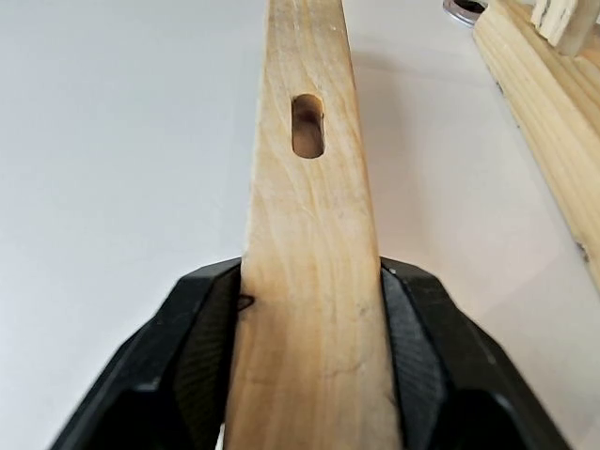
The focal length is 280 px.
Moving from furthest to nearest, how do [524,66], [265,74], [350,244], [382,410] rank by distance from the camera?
[524,66] → [265,74] → [350,244] → [382,410]

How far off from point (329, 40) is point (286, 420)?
0.482 ft

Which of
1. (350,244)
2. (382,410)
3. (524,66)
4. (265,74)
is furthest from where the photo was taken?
(524,66)

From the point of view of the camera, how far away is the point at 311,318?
0.073 metres

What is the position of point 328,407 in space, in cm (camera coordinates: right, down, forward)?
(0.7, 4.3, 6.4)

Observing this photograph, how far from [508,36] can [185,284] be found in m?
0.255

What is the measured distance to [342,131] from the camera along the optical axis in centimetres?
10.8

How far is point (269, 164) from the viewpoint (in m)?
0.100

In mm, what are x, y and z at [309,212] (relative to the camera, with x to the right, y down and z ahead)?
(3, -4, 90)

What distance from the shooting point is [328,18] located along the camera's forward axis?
14.6cm

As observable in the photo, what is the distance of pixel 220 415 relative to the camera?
6.6 cm

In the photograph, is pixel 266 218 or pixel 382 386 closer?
pixel 382 386

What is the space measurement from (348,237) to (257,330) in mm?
38

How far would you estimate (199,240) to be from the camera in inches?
4.69

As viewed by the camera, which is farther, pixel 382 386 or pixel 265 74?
pixel 265 74

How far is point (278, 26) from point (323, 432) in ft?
0.524

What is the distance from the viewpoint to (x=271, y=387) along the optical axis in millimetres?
65

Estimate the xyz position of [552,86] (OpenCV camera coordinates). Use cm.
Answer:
(14.1, -7.7, 16.1)

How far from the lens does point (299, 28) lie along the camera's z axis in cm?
14.0

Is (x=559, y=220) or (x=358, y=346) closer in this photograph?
(x=358, y=346)

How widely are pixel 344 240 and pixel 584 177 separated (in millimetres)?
136

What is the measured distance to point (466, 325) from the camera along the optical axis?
57 millimetres

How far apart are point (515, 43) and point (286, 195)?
20.6 centimetres
